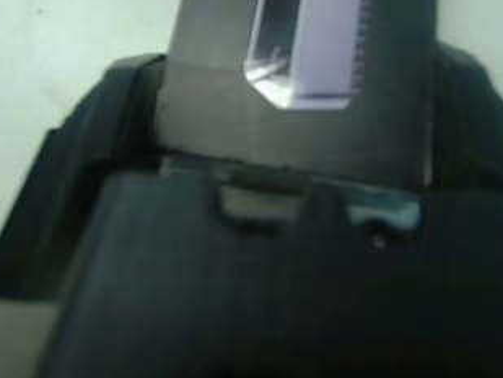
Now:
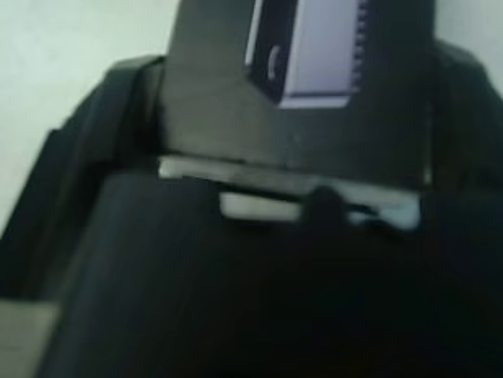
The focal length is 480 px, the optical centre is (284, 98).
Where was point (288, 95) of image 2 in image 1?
moved
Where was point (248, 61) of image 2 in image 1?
moved
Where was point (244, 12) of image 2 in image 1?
moved
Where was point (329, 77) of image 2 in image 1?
moved
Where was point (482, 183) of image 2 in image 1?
on the gripper
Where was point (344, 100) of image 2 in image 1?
moved
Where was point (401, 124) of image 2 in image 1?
moved
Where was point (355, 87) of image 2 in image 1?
moved
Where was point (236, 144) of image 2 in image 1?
moved
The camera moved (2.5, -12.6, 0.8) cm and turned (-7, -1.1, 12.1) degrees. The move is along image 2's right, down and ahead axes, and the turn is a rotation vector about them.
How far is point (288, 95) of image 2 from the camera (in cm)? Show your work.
In image 1: it moved, so can't triangulate
Depth ≈ 9.4 cm
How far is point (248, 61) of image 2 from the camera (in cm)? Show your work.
In image 1: it moved, so can't triangulate
Depth ≈ 9.6 cm
